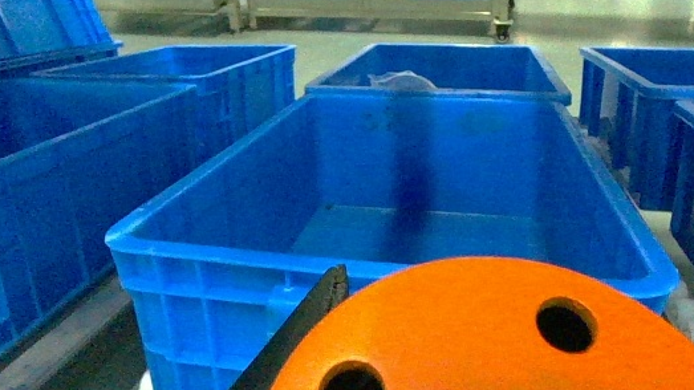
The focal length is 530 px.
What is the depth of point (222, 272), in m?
0.299
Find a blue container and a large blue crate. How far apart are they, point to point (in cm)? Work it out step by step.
Blue container: pixel (392, 153), depth: about 69.6 cm
Large blue crate: pixel (486, 72), depth: about 108.3 cm
Gap in the image plane: about 25.9 cm
Depth gap = 108.3 - 69.6 = 38.7 cm
Total distance = sqrt(gap in the image plane^2 + depth gap^2) = sqrt(25.9^2 + 38.7^2) = 46.6 cm
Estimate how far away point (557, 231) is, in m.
0.550
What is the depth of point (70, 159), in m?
0.519
